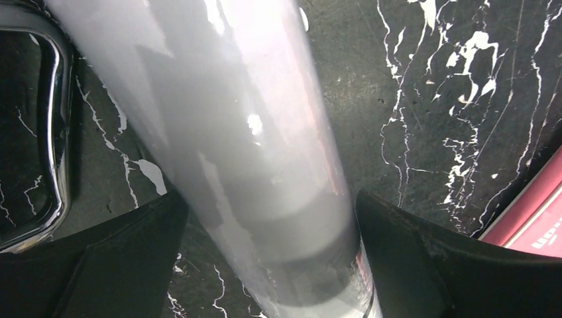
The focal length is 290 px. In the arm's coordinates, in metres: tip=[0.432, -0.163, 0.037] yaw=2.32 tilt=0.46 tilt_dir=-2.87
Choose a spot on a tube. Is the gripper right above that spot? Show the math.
Tube: pixel (203, 63)
Spot straight below the gripper: (271, 195)
Error right in the picture ≈ -0.027 m
Error up in the picture ≈ 0.073 m
Picture right, in the arm's axes = (cos(yaw), sin(yaw)) = (cos(2.32), sin(2.32)) = (-0.681, 0.732)
Picture up, in the arm's axes = (-sin(yaw), cos(yaw)) = (-0.732, -0.681)
Move = error right × picture right + error up × picture up = -0.027 × (-0.681, 0.732) + 0.073 × (-0.732, -0.681) = (-0.035, -0.069) m
New position = tip + move = (0.432, -0.163) + (-0.035, -0.069) = (0.397, -0.232) m
Distance to move = √((-0.035)² + (-0.069)²) = 0.077 m
Lined up (within 0.02 m)? 0.077 ≥ 0.02, so no
